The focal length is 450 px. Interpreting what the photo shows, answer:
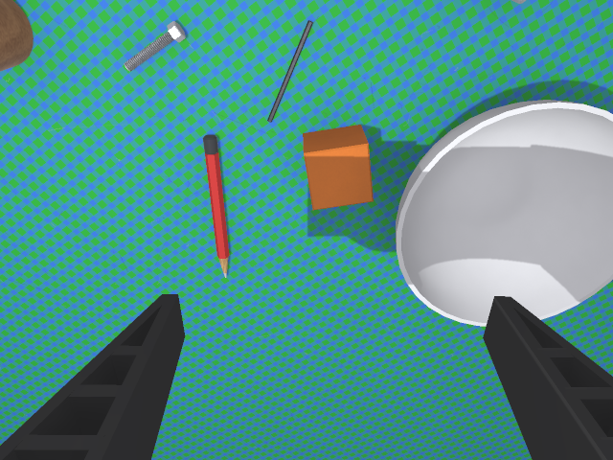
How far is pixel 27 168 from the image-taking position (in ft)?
1.011

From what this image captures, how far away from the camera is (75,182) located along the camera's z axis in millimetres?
314

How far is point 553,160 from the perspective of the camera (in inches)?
11.94

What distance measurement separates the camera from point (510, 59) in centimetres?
27.8

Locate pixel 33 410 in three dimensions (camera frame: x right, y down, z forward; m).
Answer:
(-0.259, 0.171, 0.431)

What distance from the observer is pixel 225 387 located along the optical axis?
419 millimetres

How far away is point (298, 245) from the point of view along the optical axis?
34.3 cm

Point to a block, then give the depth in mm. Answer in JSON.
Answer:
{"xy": [338, 167], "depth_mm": 271}

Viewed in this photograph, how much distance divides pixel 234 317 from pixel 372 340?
0.120 metres

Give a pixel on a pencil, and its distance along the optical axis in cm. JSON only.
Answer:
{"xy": [216, 198], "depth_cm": 31.3}

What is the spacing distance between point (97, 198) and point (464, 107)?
10.11 inches

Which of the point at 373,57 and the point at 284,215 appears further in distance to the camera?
the point at 284,215

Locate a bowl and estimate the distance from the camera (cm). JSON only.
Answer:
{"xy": [511, 212], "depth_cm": 32.7}

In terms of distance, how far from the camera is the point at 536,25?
0.269 meters

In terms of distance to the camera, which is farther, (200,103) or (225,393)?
(225,393)

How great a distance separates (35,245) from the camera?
0.339 meters

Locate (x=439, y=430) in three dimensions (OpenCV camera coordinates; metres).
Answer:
(0.133, 0.201, 0.456)

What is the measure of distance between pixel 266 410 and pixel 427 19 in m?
0.359

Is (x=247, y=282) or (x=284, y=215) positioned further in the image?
(x=247, y=282)

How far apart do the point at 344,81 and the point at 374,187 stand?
7.6 cm

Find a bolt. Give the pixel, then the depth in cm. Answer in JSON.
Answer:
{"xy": [156, 45], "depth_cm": 26.4}
